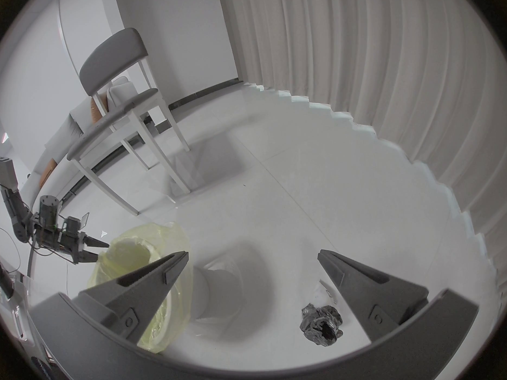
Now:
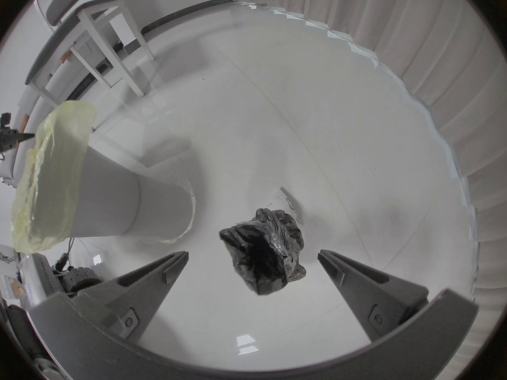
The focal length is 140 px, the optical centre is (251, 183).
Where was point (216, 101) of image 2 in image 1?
[261, 211]
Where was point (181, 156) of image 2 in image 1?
[242, 261]
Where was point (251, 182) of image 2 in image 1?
[300, 279]
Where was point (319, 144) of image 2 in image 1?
[343, 242]
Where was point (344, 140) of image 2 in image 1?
[360, 233]
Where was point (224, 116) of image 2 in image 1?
[271, 226]
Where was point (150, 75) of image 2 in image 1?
[191, 171]
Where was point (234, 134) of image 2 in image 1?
[281, 243]
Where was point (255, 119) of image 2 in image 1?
[295, 228]
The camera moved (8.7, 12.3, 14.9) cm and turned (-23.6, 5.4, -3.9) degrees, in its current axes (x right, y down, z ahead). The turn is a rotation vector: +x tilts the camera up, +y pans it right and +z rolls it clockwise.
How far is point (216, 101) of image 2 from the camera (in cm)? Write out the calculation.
In image 1: (261, 211)
Lens distortion: too large to triangulate
Depth ≈ 35.4 cm
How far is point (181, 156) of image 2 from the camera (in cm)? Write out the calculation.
In image 1: (242, 261)
Lens distortion: too large to triangulate
Depth ≈ 31.2 cm
